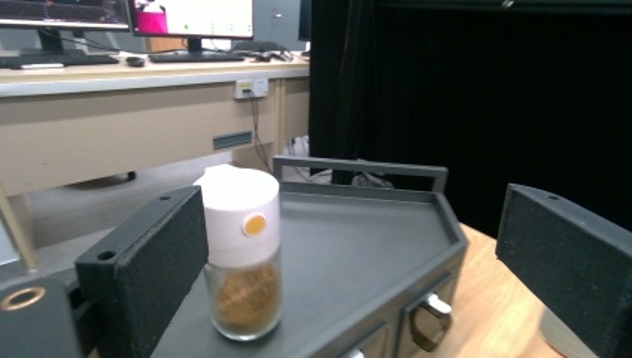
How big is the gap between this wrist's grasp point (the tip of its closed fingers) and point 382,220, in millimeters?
290

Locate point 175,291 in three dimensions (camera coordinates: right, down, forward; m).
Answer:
(-0.035, 0.027, 0.079)

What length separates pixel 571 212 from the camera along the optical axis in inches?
3.04

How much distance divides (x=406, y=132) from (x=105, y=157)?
1.241m

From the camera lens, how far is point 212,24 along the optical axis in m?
1.578

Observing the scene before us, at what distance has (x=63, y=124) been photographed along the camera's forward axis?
4.022ft

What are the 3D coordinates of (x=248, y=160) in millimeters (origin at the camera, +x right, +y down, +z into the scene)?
(-466, -132, 2216)

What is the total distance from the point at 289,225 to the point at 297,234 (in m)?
0.019

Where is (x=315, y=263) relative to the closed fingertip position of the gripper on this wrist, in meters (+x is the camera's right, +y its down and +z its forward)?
(-0.011, 0.077, 0.213)

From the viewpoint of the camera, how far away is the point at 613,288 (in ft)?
0.214

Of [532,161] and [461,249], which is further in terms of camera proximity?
[532,161]

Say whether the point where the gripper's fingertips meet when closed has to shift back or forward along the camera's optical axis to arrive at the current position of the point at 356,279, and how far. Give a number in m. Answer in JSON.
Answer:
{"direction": "forward", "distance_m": 0.193}

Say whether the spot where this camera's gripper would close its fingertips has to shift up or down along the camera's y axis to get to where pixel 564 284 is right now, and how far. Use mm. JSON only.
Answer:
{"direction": "down", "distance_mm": 17}

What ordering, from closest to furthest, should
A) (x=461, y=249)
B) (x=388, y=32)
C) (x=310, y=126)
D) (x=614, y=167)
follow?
(x=461, y=249)
(x=614, y=167)
(x=388, y=32)
(x=310, y=126)

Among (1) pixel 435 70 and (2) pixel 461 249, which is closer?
(2) pixel 461 249

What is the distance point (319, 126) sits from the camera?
4.885ft

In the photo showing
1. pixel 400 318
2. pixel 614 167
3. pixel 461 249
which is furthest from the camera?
pixel 614 167

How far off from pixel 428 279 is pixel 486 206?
2.756 ft

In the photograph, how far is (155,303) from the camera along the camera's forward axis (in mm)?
70

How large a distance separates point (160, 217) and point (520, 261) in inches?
3.80

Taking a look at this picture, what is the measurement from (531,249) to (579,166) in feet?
3.122

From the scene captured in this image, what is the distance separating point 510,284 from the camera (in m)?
0.483

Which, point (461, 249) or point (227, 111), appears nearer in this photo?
point (461, 249)

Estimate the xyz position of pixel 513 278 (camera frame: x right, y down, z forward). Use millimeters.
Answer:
(303, 151, 494)

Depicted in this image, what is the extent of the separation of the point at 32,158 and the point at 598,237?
1.613 metres

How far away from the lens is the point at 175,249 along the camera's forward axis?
7.9 centimetres

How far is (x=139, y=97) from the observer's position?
1.349m
